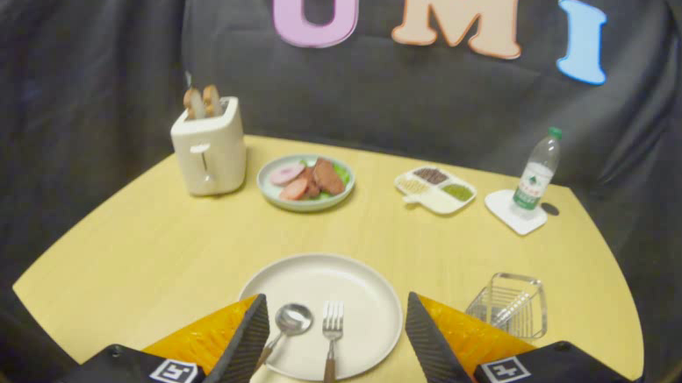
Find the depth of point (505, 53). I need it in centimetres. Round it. 61
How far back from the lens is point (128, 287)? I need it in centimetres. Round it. 32
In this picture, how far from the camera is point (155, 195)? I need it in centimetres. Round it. 55
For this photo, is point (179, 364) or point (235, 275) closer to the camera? point (179, 364)
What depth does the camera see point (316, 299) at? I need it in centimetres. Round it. 36
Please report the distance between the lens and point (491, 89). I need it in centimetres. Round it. 68
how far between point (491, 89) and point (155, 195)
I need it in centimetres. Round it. 91
